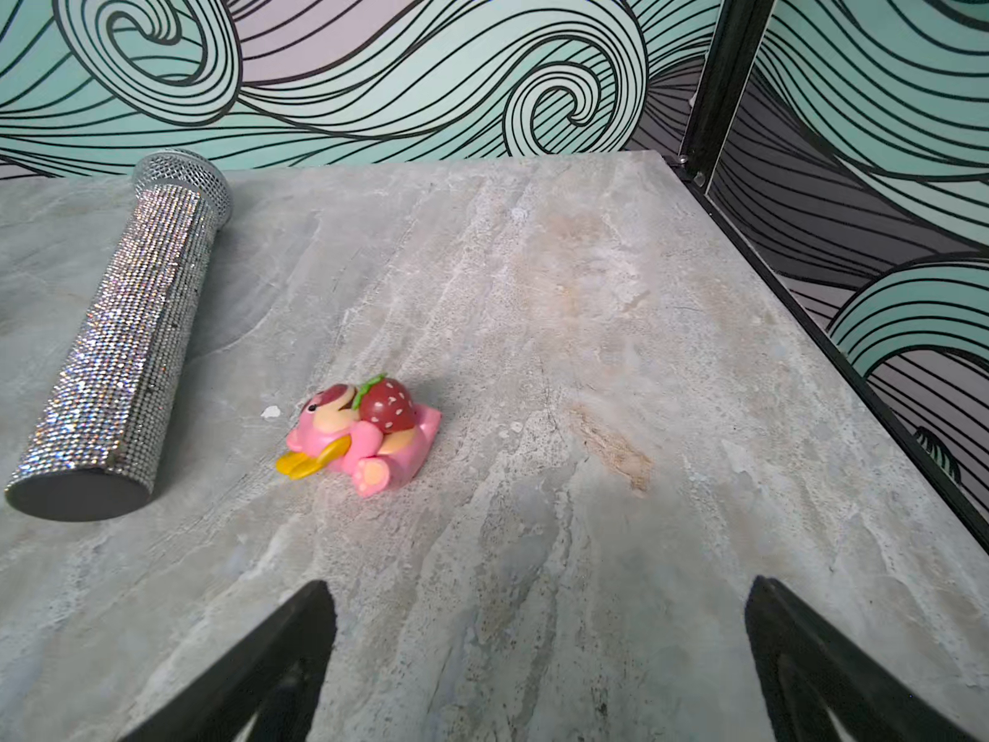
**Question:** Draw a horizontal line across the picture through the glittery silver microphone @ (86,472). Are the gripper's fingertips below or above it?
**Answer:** below

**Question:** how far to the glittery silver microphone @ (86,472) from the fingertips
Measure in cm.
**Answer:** 17.8

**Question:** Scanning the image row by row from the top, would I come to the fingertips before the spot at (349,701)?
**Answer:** yes

